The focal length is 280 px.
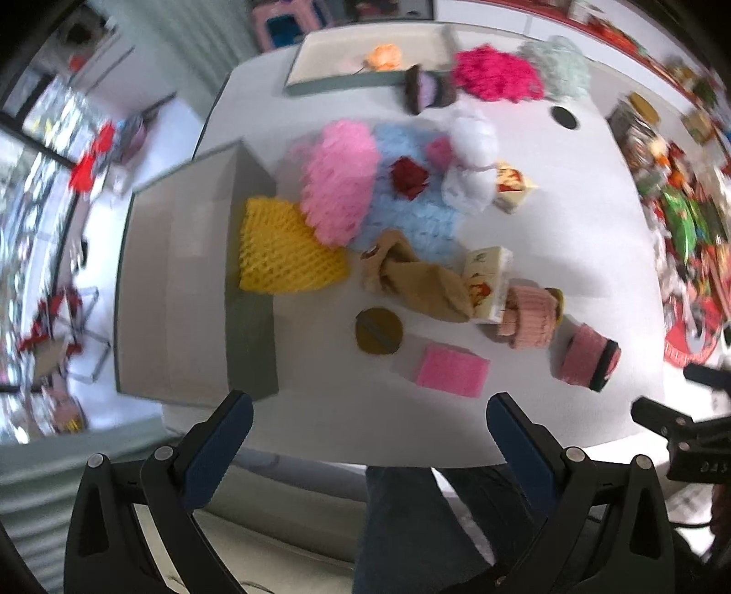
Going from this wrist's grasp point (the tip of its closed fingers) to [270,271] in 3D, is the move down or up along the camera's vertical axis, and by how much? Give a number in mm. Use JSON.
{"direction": "up", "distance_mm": 73}

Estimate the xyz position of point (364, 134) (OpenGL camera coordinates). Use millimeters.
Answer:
(-5, 236, -320)

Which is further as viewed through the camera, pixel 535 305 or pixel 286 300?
pixel 286 300

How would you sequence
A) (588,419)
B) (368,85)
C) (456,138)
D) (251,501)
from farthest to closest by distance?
(251,501) > (368,85) > (588,419) > (456,138)

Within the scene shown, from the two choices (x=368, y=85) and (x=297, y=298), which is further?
(x=368, y=85)

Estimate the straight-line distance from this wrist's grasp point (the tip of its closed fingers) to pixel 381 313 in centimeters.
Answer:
17.4

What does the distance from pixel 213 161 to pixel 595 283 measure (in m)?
0.508

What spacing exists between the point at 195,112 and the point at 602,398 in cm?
147.4

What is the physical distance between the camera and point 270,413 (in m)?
0.299

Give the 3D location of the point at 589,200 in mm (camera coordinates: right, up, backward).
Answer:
(343, 174, -312)

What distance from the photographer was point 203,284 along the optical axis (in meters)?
0.239

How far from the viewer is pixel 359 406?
29.4 centimetres

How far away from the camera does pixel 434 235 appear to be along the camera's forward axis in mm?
315

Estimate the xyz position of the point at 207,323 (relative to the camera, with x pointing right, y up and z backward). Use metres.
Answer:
(-0.151, -0.011, -0.234)

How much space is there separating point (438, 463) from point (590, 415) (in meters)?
0.216

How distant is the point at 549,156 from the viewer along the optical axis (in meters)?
0.327

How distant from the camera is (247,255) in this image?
24.4 cm

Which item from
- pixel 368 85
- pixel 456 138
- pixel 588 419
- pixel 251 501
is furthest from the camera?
pixel 251 501

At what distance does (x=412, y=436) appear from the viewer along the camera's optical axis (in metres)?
0.284

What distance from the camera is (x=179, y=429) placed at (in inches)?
11.76

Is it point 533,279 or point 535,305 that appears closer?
point 535,305

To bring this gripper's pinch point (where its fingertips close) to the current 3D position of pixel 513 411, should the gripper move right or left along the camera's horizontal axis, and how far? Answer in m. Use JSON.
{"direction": "right", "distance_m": 0.053}

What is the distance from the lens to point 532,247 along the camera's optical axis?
0.307m

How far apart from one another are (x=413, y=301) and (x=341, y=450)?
0.180 metres

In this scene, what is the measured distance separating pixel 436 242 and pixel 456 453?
0.242 metres

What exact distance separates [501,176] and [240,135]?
1.352 ft

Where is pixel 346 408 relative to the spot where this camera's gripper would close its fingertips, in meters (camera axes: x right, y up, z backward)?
(-0.023, -0.070, -0.164)
